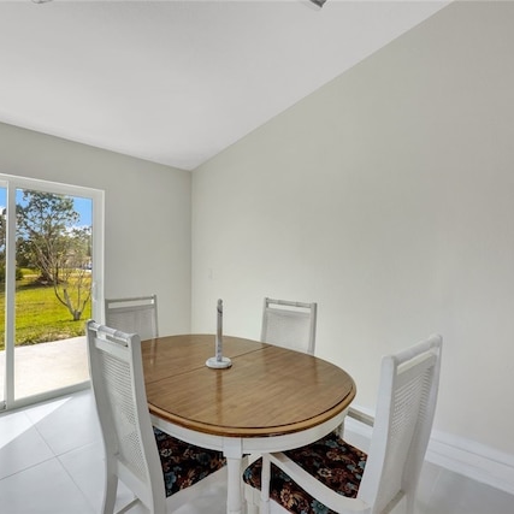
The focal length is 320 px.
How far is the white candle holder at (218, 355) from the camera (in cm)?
175.0
